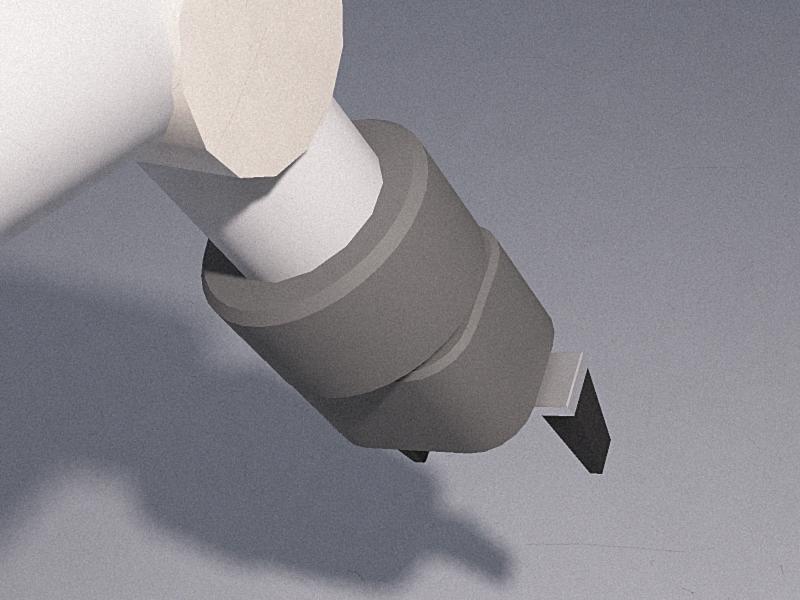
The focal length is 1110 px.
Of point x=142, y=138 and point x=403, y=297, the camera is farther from point x=403, y=297.
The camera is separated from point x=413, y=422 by 334 mm.
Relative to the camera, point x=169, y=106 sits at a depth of 229 mm.
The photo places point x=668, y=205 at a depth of 1004 mm.
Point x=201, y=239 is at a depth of 1034 mm.
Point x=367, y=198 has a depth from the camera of 293 mm.
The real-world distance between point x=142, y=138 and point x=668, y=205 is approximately 835 mm.
